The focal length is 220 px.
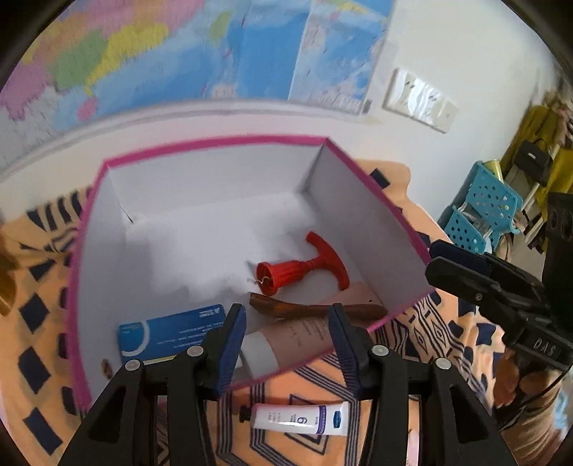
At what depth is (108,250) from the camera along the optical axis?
0.563ft

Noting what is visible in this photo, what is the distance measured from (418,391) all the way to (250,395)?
158 millimetres

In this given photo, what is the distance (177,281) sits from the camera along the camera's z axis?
0.720ft

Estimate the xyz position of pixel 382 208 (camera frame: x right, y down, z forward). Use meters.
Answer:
(0.104, -0.047, 0.222)

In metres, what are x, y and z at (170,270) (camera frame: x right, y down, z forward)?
(-0.133, 0.020, 0.225)

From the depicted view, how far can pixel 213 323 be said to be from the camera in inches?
6.99

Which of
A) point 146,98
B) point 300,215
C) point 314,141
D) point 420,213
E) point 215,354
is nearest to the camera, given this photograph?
point 215,354

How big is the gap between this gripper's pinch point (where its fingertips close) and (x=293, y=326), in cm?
7.5

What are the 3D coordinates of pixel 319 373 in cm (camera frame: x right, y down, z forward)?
(3.3, 12.1, 19.5)

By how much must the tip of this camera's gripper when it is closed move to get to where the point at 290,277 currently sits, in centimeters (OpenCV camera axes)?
(0.4, -0.8, 10.2)

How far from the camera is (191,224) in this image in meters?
0.27

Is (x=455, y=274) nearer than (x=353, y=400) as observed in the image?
Yes

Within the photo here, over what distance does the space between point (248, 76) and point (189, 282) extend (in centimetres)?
25.7

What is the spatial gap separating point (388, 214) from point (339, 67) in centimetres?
22.6

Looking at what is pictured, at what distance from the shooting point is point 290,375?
0.622 feet

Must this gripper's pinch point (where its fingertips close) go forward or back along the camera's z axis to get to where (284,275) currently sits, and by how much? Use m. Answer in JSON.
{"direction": "forward", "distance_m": 0.098}

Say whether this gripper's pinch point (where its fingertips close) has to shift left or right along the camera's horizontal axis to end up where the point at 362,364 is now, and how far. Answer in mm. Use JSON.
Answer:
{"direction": "right", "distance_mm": 28}

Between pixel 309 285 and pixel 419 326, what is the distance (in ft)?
0.53

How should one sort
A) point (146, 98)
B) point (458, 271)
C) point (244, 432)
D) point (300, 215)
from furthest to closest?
point (300, 215) > point (146, 98) > point (244, 432) > point (458, 271)

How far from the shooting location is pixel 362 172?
236 millimetres

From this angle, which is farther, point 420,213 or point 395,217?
point 420,213

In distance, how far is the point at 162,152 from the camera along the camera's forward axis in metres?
0.20

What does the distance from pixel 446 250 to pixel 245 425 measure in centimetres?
22.6

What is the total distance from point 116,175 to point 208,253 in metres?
0.15

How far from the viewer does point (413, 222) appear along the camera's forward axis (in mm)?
390

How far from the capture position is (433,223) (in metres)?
0.41

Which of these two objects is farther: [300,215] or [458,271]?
[300,215]
